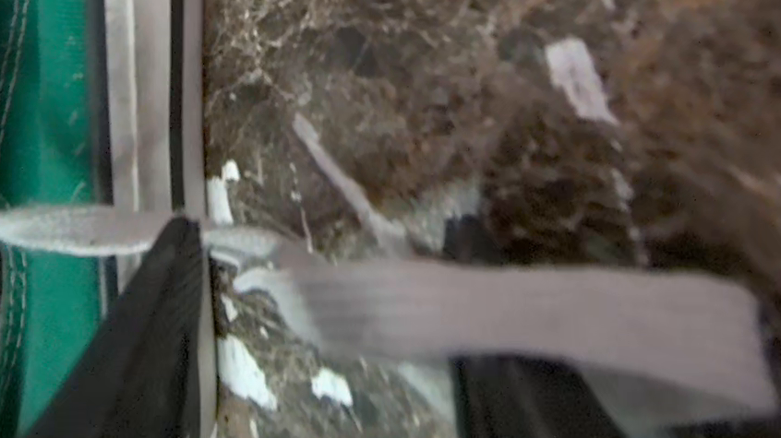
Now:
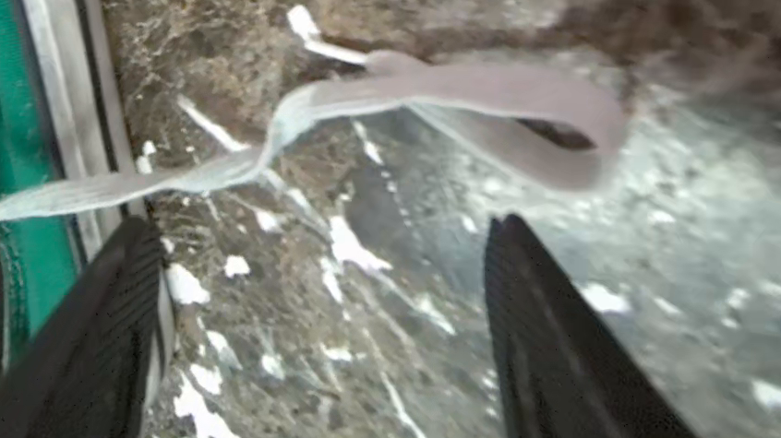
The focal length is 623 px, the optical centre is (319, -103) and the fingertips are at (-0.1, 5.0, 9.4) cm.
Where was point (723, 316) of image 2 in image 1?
out of view
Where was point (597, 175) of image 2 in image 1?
out of view
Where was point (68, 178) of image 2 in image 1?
[113, 201]
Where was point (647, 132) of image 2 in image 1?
out of view
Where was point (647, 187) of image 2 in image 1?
out of view
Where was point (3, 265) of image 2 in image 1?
[2, 295]
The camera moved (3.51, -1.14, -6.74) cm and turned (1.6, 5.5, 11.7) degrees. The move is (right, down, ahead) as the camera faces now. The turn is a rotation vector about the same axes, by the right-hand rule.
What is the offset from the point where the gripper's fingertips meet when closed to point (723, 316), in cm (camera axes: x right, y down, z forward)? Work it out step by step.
Same point in image 1: out of view, so can't triangulate
Estimated depth: about 11.4 cm
Right of the camera: about 7.4 cm
Down from the camera: about 7.2 cm
Offset = (right, down, depth) - fingertips = (7.4, 7.2, 11.4) - (-0.1, 5.0, 9.4) = (7.5, 2.2, 2.0) cm
Between the fingers? no
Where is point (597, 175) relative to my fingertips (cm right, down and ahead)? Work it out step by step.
Same point in image 1: out of view, so can't triangulate
Estimated depth: about 12.2 cm
Right of the camera: about 5.5 cm
Down from the camera: about 5.1 cm
Offset = (right, down, depth) - fingertips = (5.5, 5.1, 12.2) - (-0.1, 5.0, 9.4) = (5.6, 0.1, 2.8) cm
Between the fingers? no
